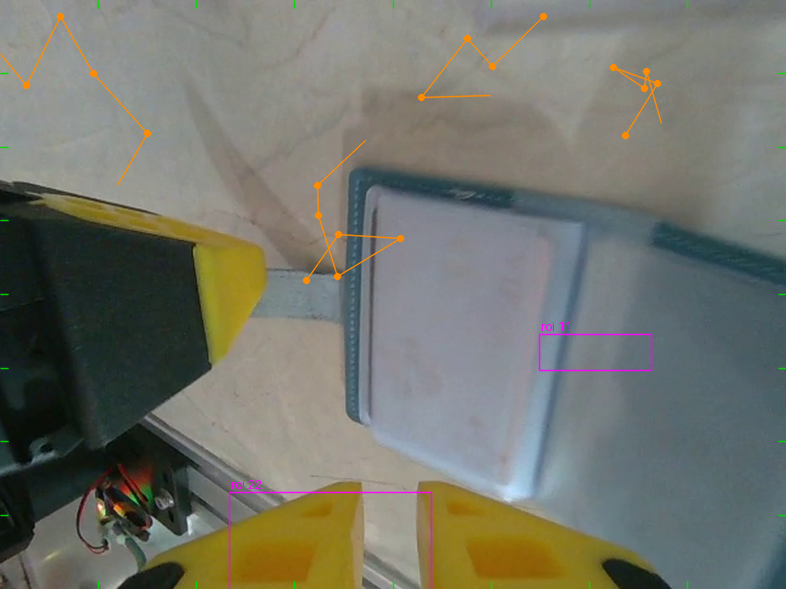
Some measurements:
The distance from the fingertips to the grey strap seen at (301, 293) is 12.3 cm.
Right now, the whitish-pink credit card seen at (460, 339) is 7.7 cm from the gripper tips.
